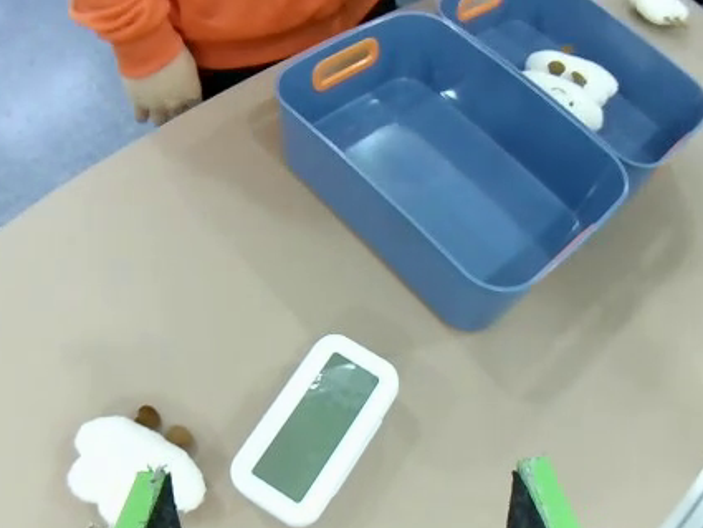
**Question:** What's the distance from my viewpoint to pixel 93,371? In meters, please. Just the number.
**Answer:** 0.458

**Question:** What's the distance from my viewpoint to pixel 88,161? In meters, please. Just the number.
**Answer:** 1.673

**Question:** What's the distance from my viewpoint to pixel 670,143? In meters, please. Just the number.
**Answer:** 0.625

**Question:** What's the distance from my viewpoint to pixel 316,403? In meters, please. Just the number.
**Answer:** 0.416

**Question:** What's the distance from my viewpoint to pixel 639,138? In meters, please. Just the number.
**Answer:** 0.631

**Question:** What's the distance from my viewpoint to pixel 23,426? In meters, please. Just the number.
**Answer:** 0.429

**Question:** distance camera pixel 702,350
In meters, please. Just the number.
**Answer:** 0.516

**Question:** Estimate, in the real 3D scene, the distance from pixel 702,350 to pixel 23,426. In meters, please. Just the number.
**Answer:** 0.622

